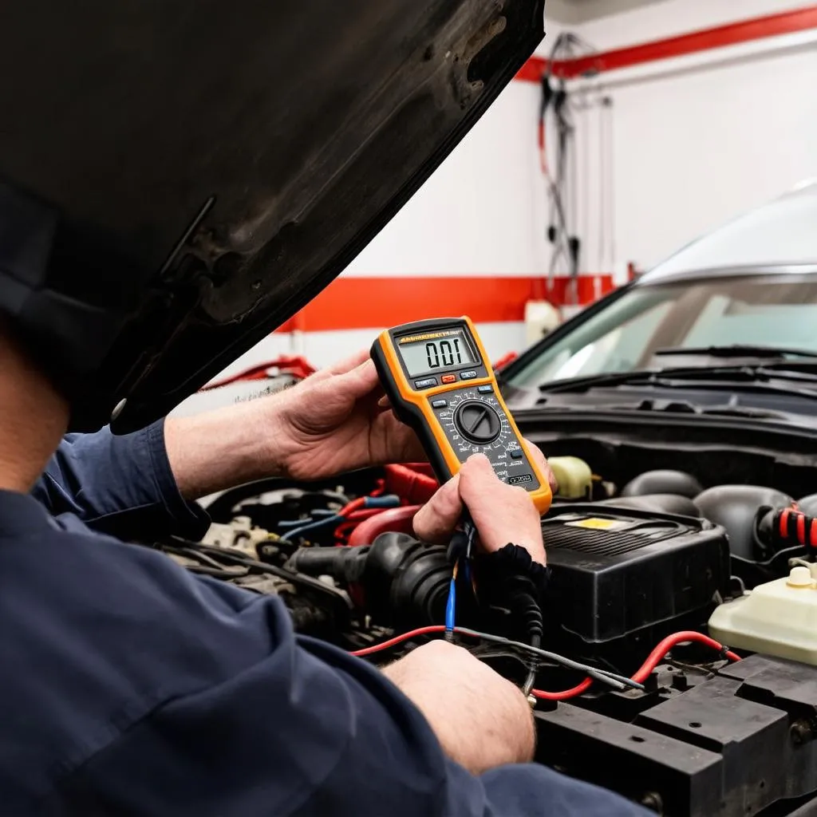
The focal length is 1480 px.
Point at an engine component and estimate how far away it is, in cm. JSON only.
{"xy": [629, 578], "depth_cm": 161.4}
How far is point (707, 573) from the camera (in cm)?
169.6
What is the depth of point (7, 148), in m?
1.153
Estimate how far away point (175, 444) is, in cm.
194.1
